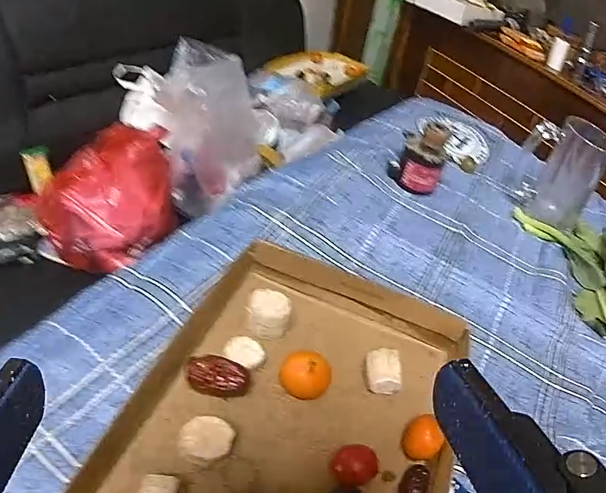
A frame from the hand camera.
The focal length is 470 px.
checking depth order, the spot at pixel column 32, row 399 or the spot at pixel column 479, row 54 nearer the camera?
The spot at pixel column 32, row 399.
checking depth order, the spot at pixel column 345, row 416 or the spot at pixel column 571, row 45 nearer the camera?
The spot at pixel column 345, row 416.
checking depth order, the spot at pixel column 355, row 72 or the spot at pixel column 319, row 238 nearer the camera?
The spot at pixel column 319, row 238.
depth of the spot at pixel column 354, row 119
1237mm.
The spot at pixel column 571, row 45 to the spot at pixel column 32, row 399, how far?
1320mm.
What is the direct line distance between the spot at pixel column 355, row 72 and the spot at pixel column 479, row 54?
376mm.
